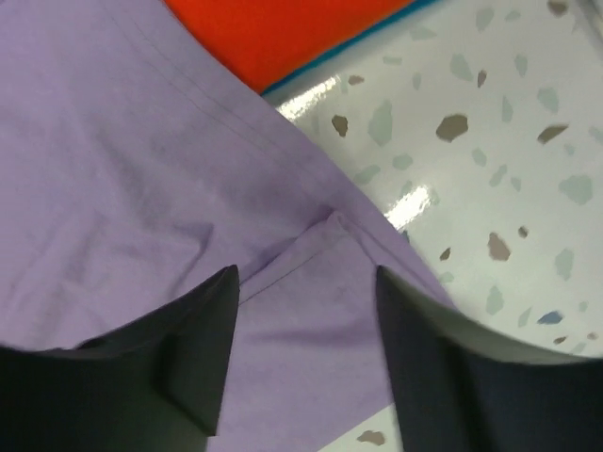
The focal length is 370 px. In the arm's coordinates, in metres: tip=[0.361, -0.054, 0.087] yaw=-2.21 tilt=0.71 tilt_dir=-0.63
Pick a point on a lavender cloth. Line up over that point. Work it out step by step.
Lavender cloth: pixel (152, 174)
Going straight down, the gripper lands at: (307, 240)
Gap right in the image ≈ -0.092 m
Gap up in the image ≈ 0.040 m
Image right, in the arm's axes = (cos(yaw), sin(yaw)) = (cos(-2.21), sin(-2.21)) = (-0.597, -0.803)
Image up, in the arm's axes = (-sin(yaw), cos(yaw)) = (0.803, -0.597)
Move = gap right · image right + gap up · image up = -0.092 · (-0.597, -0.803) + 0.040 · (0.803, -0.597) = (0.087, 0.050) m
New position = tip + move = (0.361, -0.054) + (0.087, 0.050) = (0.448, -0.004) m
Distance to move = √(0.087² + 0.050²) = 0.100 m
Lined up before the move (within 0.02 m)? 0.100 ≥ 0.02, so no
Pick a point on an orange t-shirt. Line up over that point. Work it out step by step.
Orange t-shirt: pixel (262, 40)
Going straight down, the gripper lands at: (307, 240)
Gap right in the image ≈ -0.017 m
Gap up in the image ≈ 0.092 m
Image right, in the arm's axes = (cos(yaw), sin(yaw)) = (cos(-2.21), sin(-2.21)) = (-0.597, -0.803)
Image up, in the arm's axes = (-sin(yaw), cos(yaw)) = (0.803, -0.597)
Move = gap right · image right + gap up · image up = -0.017 · (-0.597, -0.803) + 0.092 · (0.803, -0.597) = (0.084, -0.041) m
New position = tip + move = (0.361, -0.054) + (0.084, -0.041) = (0.445, -0.095) m
Distance to move = √(0.084² + (-0.041)²) = 0.093 m
Lined up before the move (within 0.02 m)? 0.093 ≥ 0.02, so no
